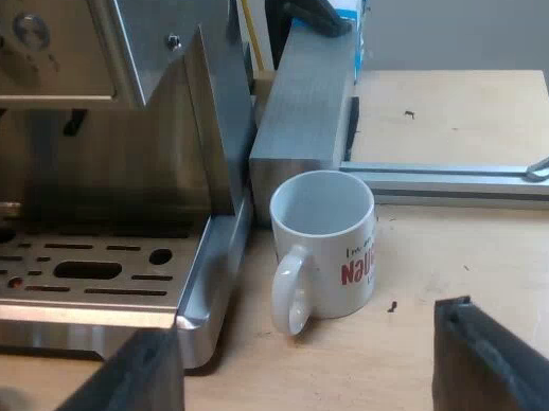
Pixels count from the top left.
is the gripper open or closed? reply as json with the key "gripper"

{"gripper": "open"}

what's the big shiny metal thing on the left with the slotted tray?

an espresso machine

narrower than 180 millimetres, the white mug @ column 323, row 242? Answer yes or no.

Yes.

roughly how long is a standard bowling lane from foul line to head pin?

it's about 18 metres, or 60 feet.

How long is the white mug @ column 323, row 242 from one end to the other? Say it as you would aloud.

One hundred twenty millimetres.

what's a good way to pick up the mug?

by its handle, keeping it upright

